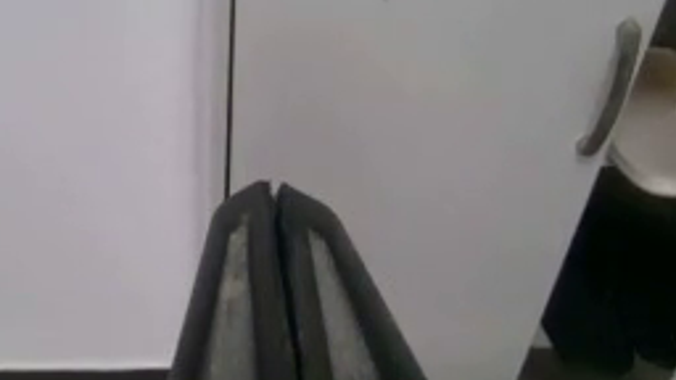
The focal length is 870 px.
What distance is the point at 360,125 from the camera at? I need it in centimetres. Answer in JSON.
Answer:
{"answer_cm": 50.6}
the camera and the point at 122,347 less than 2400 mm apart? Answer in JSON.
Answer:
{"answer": true}
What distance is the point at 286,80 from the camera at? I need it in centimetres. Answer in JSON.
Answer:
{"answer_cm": 47.6}
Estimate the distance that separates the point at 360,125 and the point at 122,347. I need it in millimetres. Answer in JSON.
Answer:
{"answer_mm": 596}
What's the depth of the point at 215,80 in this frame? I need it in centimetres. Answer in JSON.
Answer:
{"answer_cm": 46.2}
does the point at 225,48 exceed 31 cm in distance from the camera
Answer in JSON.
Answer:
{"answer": true}
